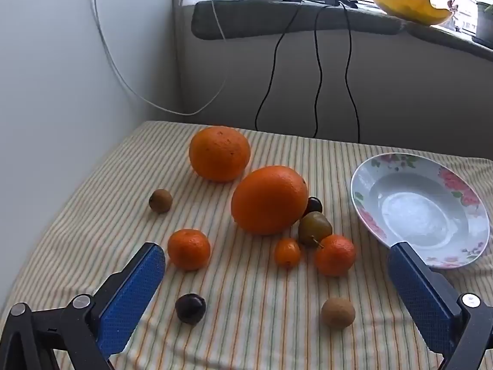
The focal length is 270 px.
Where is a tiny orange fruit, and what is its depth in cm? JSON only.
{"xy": [287, 252], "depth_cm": 22.6}
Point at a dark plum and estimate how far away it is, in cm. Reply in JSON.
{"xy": [190, 308], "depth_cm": 17.5}
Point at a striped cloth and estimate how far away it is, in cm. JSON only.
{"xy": [265, 347], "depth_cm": 17.0}
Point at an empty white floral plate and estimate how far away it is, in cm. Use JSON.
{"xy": [372, 178], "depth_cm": 30.3}
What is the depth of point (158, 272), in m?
0.10
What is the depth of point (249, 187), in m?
0.24
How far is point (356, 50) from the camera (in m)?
0.46
